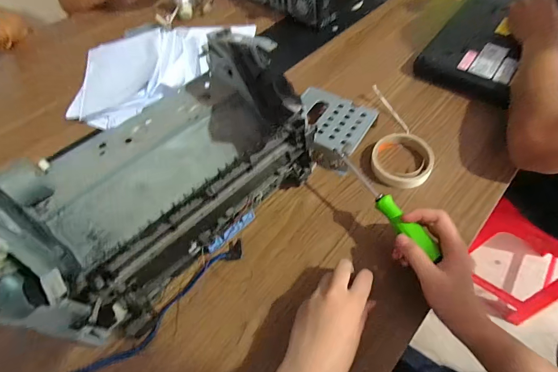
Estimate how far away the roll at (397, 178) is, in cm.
45.3
